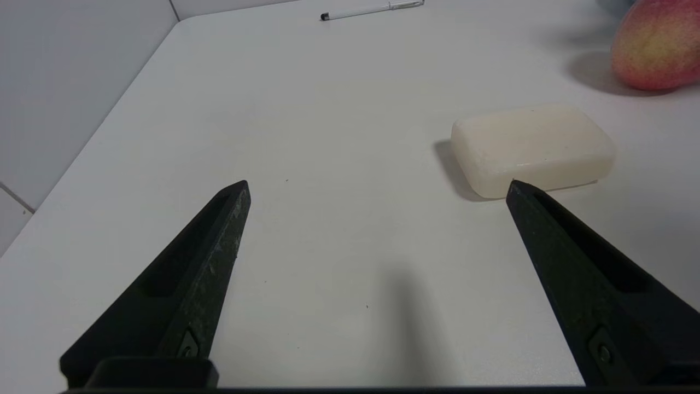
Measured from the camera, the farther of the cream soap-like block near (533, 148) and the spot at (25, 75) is the spot at (25, 75).
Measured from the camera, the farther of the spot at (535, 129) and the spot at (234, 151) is the spot at (234, 151).
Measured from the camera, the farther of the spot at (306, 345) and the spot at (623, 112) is the spot at (623, 112).
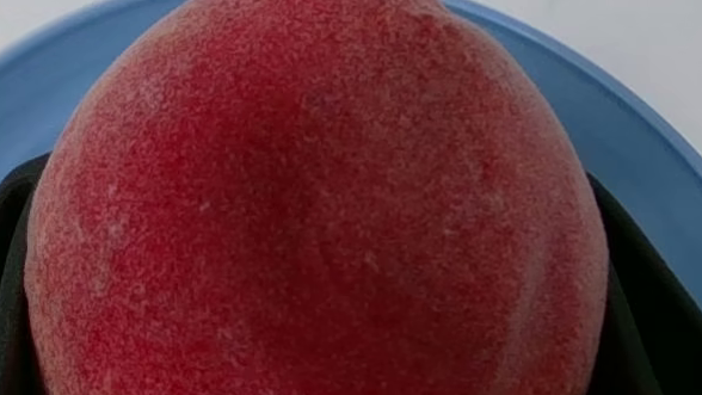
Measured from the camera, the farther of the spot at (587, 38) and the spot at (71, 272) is the spot at (587, 38).
